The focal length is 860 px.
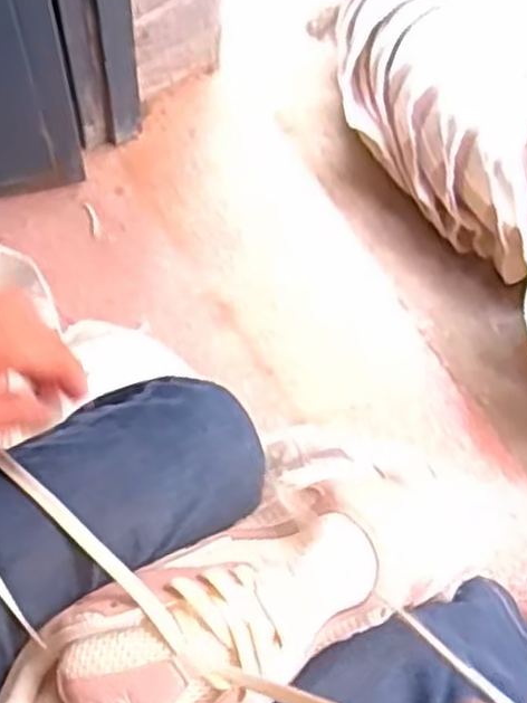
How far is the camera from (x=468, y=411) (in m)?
0.970

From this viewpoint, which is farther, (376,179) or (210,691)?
(376,179)

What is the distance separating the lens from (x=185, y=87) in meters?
1.111

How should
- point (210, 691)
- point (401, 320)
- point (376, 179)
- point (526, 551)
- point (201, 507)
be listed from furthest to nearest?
point (376, 179)
point (401, 320)
point (526, 551)
point (201, 507)
point (210, 691)

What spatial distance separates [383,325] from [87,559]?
24.87 inches

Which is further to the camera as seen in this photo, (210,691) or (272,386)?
(272,386)

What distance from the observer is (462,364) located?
1.013m

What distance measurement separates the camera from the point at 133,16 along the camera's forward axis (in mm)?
975

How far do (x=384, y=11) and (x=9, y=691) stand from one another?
2.925 feet

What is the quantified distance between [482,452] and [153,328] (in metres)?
0.385

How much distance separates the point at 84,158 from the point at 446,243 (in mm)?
446

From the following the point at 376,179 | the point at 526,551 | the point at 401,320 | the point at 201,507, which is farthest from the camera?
the point at 376,179

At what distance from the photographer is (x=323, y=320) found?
991 millimetres

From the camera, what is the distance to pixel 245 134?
1.104 meters

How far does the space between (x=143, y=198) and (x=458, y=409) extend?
0.443m

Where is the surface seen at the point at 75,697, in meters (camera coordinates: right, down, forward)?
(-0.089, 0.163, 0.385)

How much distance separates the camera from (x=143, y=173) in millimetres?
1066

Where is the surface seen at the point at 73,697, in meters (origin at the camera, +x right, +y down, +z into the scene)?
(-0.090, 0.163, 0.385)

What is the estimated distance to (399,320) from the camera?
1012 mm

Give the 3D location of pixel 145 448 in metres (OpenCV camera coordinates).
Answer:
(-0.063, 0.052, 0.452)

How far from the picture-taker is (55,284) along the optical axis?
3.271ft

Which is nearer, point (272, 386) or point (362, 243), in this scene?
point (272, 386)

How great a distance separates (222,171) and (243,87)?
12.9 cm
